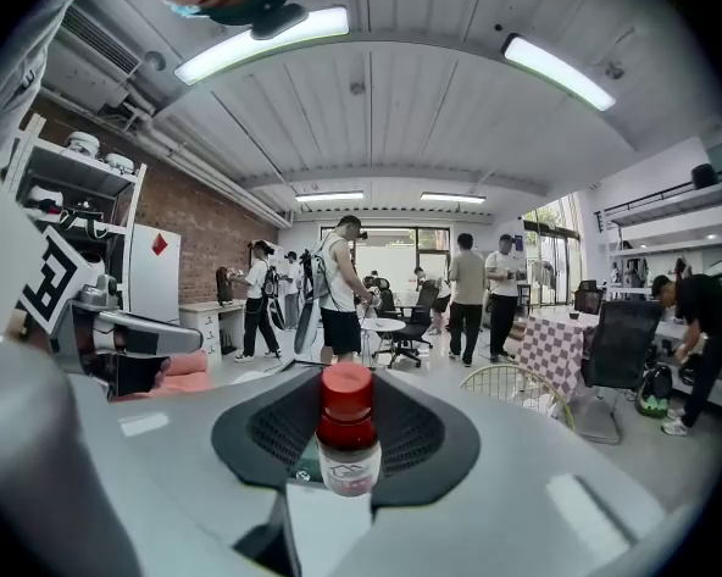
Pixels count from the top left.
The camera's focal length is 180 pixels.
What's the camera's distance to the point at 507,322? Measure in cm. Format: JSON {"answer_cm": 213.6}
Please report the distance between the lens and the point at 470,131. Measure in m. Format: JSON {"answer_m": 1.650}
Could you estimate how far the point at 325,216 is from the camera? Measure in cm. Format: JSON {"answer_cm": 456.4}
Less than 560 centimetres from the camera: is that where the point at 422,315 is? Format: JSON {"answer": true}
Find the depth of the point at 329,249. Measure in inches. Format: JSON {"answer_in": 54.4}
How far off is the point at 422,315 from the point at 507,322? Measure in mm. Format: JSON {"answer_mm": 1217}
